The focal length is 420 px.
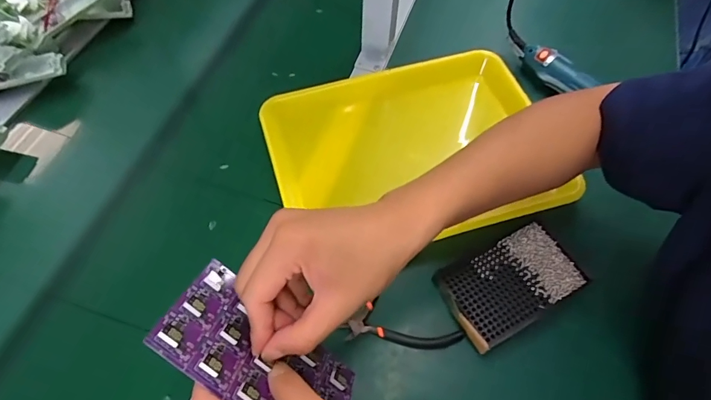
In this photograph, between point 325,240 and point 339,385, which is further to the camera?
point 339,385

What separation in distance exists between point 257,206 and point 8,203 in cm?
30.0

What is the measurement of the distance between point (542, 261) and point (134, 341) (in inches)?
17.86

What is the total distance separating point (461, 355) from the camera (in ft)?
1.362

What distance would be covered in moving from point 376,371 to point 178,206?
309 mm

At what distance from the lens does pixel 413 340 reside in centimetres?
41.4

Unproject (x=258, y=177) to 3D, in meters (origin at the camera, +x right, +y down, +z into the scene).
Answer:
(-0.117, -0.027, 0.503)

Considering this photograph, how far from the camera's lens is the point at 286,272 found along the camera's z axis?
252 mm

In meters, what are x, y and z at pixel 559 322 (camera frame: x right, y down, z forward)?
(0.198, 0.119, 0.408)

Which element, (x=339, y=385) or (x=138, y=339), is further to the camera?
(x=138, y=339)

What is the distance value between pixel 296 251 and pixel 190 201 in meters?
0.321

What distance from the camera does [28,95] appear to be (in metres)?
0.559

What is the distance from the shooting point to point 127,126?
58.5 cm

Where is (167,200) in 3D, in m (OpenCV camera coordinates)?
(-0.235, 0.001, 0.522)

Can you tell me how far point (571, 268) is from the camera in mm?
436

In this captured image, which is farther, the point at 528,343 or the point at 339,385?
the point at 528,343

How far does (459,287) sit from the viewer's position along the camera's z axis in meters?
0.432

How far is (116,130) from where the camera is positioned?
1.889ft

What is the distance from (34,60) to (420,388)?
2.069ft

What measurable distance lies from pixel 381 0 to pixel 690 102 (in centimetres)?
79.9

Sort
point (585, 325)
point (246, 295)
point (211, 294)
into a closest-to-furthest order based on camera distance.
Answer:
point (246, 295) < point (211, 294) < point (585, 325)

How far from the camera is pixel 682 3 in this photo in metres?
0.733

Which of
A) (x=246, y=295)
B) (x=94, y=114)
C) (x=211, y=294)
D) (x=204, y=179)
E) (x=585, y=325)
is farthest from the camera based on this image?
(x=94, y=114)
